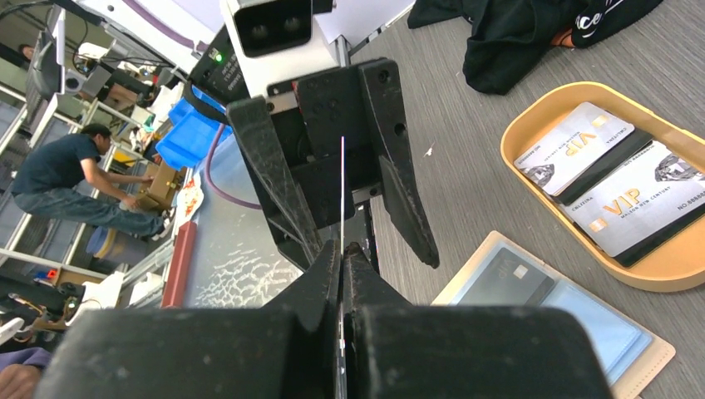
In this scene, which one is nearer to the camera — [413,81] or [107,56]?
[413,81]

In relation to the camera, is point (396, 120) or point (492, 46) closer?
point (396, 120)

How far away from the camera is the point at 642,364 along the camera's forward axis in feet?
0.81

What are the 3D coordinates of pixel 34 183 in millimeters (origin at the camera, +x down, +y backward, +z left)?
(-143, -2446, 2158)

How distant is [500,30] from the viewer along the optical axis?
1.336ft

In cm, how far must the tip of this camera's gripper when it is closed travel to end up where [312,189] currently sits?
8.8

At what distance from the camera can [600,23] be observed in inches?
14.01

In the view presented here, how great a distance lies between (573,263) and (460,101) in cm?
24.7

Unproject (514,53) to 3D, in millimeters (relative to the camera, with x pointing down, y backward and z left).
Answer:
(-168, -399, -186)

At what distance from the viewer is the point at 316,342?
0.05 metres

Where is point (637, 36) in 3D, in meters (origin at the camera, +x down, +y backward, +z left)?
(-0.164, -0.347, -0.282)

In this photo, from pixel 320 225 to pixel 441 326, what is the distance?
0.687 ft

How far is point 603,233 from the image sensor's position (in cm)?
28.6

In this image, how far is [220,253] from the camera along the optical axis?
0.70m

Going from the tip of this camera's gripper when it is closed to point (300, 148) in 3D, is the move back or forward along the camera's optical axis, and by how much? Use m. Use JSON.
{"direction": "forward", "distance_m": 0.076}

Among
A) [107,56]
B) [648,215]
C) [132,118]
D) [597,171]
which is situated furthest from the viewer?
[132,118]

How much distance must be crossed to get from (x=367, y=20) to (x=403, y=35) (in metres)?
0.15

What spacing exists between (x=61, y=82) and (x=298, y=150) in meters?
0.65

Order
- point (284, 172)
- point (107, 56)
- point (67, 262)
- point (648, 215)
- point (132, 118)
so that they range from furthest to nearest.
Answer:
point (132, 118), point (67, 262), point (107, 56), point (648, 215), point (284, 172)

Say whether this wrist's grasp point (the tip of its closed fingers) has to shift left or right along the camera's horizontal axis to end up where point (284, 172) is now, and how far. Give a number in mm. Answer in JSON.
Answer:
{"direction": "left", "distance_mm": 31}

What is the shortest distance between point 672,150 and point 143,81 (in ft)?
5.00

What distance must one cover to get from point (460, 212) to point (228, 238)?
47.7 cm

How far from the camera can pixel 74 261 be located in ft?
10.59

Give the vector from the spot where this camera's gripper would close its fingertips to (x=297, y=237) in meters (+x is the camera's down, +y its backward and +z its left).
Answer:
(0.001, -0.055, 0.026)

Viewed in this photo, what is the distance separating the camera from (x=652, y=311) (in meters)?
0.26

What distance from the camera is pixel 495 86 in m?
0.41

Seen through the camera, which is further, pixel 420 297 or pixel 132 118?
pixel 132 118
